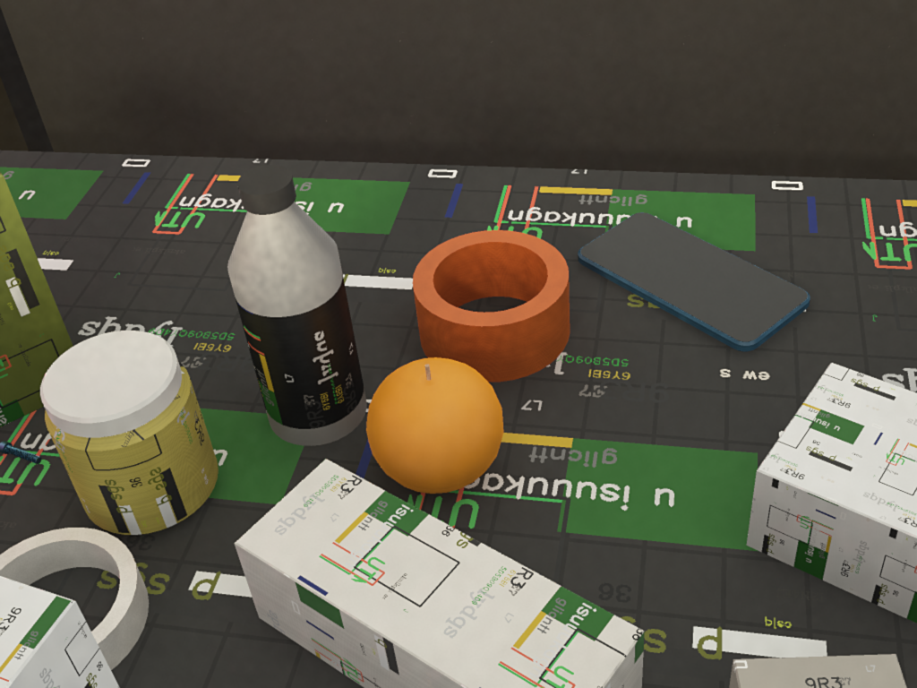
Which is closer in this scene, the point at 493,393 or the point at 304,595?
the point at 304,595

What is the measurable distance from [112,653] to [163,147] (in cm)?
85.9

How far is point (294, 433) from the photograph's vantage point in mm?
693

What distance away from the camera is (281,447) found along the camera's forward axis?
27.54 inches

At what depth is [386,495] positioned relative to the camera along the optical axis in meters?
0.576

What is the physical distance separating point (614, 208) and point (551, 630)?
0.438 meters

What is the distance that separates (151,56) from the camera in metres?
1.245

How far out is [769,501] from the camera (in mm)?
580

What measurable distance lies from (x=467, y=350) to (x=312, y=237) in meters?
0.141

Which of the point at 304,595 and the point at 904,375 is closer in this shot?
the point at 304,595

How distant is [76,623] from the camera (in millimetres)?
381

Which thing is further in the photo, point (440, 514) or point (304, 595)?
point (440, 514)

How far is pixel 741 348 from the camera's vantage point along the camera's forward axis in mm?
728

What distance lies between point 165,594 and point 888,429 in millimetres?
402

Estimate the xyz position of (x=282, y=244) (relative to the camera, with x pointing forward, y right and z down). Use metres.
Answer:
(0.613, -0.097, -0.055)

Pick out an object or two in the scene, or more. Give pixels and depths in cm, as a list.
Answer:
- phone [695,280]: 77.8 cm
- jar [129,432]: 60.3 cm

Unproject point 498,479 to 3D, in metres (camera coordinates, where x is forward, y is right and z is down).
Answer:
(0.664, 0.024, 0.081)

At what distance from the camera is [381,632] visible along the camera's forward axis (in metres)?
0.513
